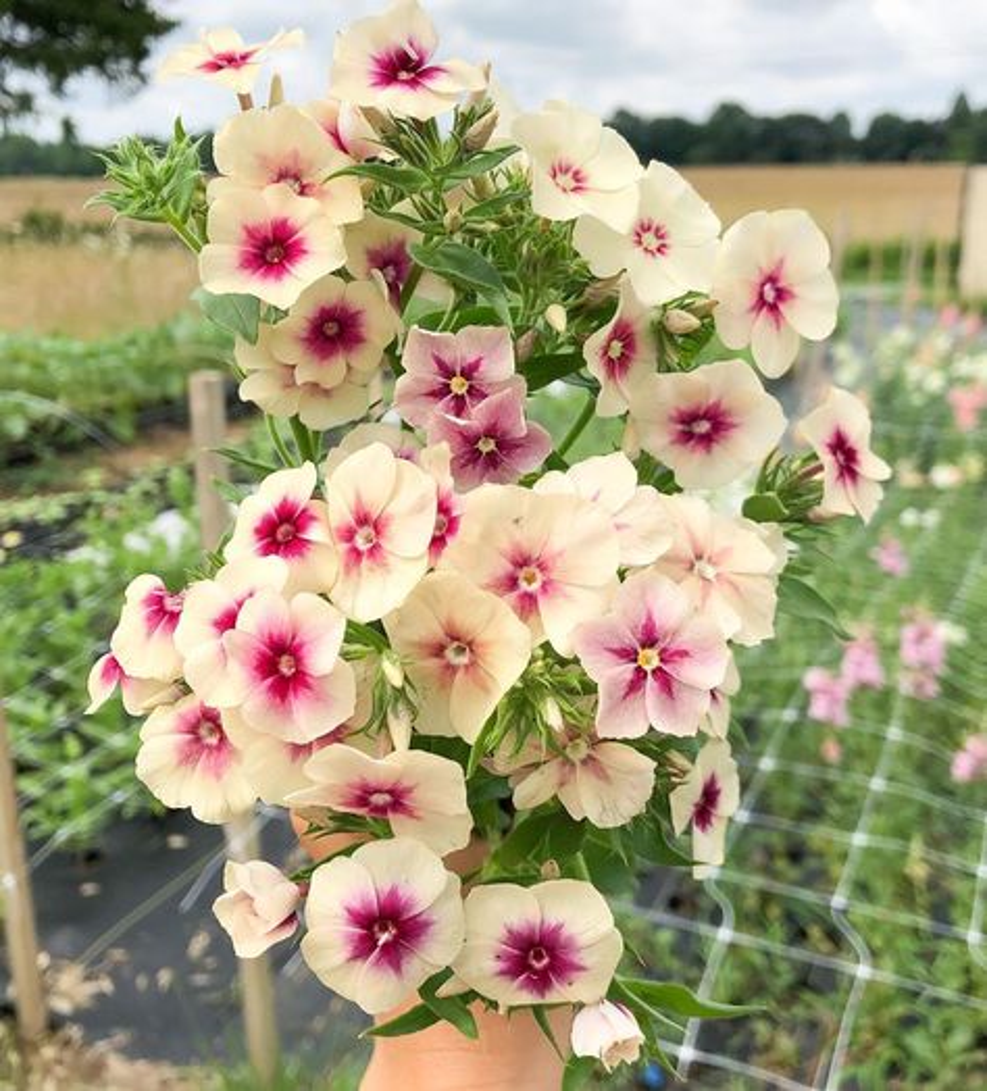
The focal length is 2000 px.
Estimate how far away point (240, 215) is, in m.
0.34
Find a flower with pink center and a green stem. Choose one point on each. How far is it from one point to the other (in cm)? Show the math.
Flower with pink center: pixel (390, 794), depth: about 32.0 cm
Green stem: pixel (577, 425), depth: about 37.5 cm
Difference in the image plane: about 7.0 cm
Depth difference = 37.5 - 32.0 = 5.5 cm
Straight-line distance = sqrt(difference in the image plane^2 + depth difference^2) = sqrt(7.0^2 + 5.5^2) = 8.9 cm
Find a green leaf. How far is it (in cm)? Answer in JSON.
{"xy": [681, 1000], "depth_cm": 35.7}
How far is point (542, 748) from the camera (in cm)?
33.2
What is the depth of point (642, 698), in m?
0.32
